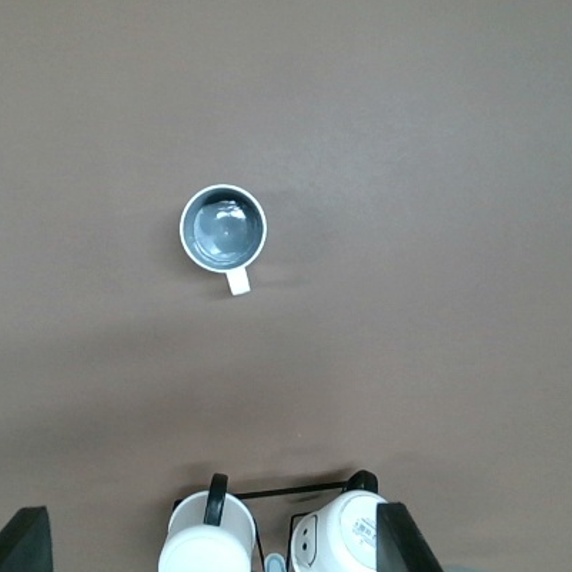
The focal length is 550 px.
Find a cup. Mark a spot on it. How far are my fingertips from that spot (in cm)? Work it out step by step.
Where the fingertips would meet: at (214, 514), depth ≈ 16.4 cm
Cup: at (207, 554), depth ≈ 50.5 cm
Ahead = object depth - fingertip depth = 50.5 - 16.4 = 34.1 cm
Right of the fingertips ≈ -2.8 cm
Down from the fingertips ≈ 16.1 cm
Distance = √(ahead² + right² + down²) = √(34.1² + (-2.8)² + 16.1²) = 37.8 cm
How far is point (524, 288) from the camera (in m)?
0.624
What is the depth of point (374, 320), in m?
0.630
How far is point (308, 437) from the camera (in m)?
0.649
